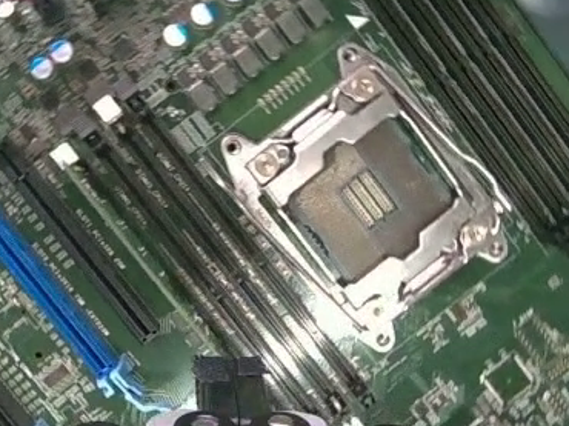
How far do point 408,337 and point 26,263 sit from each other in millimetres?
148

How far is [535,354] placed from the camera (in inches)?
10.08

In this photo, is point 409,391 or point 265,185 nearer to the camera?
point 265,185

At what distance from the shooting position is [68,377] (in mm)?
225

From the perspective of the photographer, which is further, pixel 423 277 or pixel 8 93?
pixel 423 277

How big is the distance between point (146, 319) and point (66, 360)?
37 mm

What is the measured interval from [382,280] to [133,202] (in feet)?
0.324

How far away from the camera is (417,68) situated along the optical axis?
0.236 metres

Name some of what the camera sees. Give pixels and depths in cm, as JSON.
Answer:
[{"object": "open CPU socket", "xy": [359, 197], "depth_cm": 23.6}, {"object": "motherboard", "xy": [222, 31], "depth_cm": 22.4}]

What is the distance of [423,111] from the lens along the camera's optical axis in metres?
0.241

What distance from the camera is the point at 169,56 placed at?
0.728ft

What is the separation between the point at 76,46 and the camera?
0.216 metres

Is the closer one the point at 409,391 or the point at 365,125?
the point at 365,125

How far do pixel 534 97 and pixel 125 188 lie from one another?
0.160 metres

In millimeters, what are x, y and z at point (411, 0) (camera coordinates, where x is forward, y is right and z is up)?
(231, 47, 80)

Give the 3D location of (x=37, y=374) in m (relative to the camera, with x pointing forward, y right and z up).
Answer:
(0.223, -0.094, -0.062)

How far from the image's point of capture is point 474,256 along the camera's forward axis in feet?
0.814

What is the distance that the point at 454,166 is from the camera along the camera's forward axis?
242 millimetres
